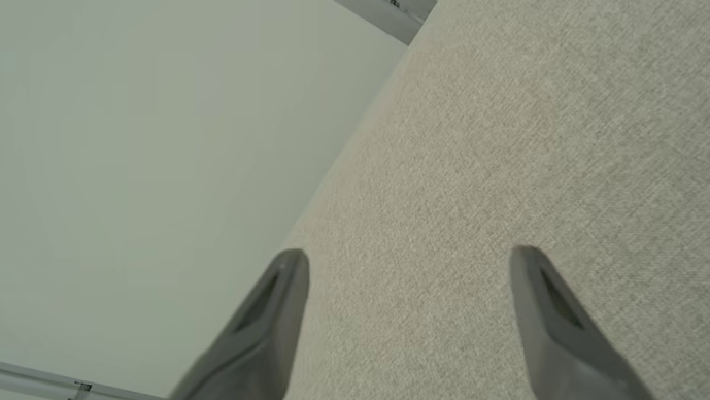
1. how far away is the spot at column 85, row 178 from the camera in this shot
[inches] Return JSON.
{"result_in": 33.6}
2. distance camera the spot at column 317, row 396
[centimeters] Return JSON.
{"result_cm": 31.6}
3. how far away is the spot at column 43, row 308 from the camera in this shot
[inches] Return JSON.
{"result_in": 39.1}
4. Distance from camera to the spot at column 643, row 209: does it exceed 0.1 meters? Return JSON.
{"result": true}
